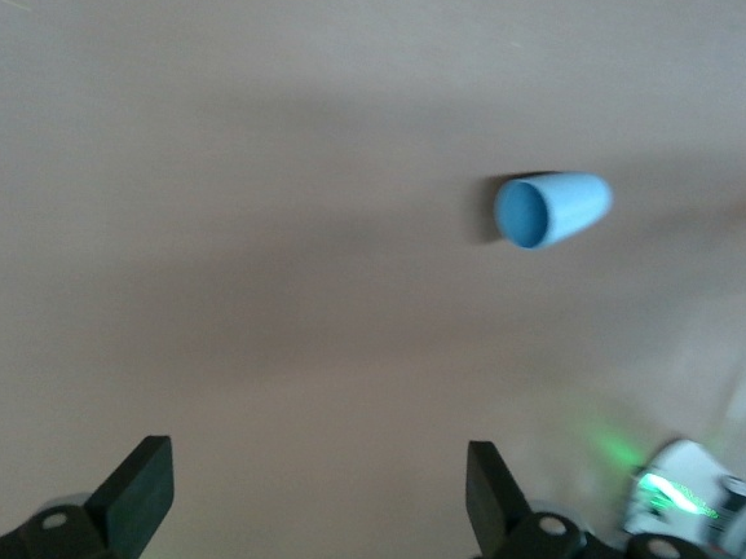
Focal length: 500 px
| the cup grasp width | 0.076 m |
| true length of the cup | 0.132 m |
| the cup depth | 0.506 m |
